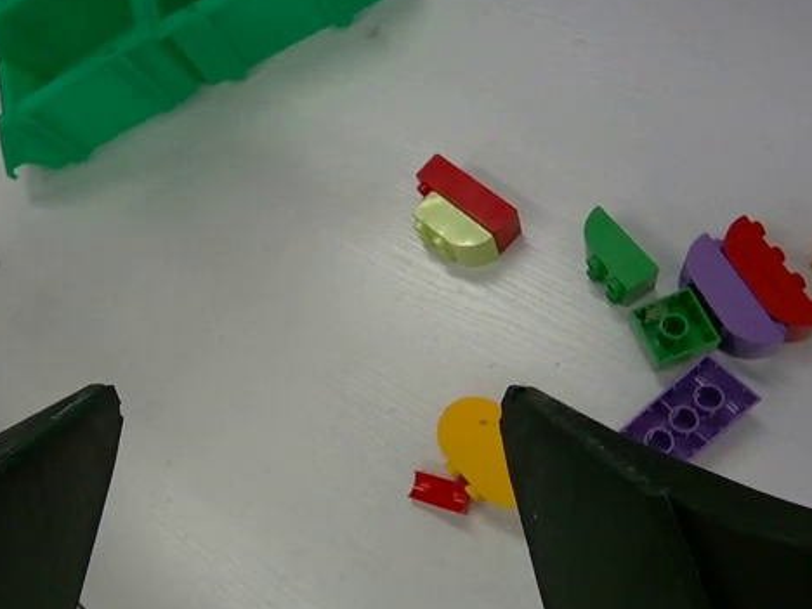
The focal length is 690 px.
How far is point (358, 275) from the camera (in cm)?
44.3
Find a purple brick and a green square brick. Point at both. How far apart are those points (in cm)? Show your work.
Purple brick: pixel (707, 401), depth: about 33.6 cm
Green square brick: pixel (677, 332), depth: about 35.3 cm
Difference in the image plane: about 3.4 cm
Depth difference = 35.3 - 33.6 = 1.7 cm
Distance = sqrt(difference in the image plane^2 + depth difference^2) = sqrt(3.4^2 + 1.7^2) = 3.8 cm
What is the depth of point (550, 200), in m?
0.412
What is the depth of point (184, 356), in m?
0.472
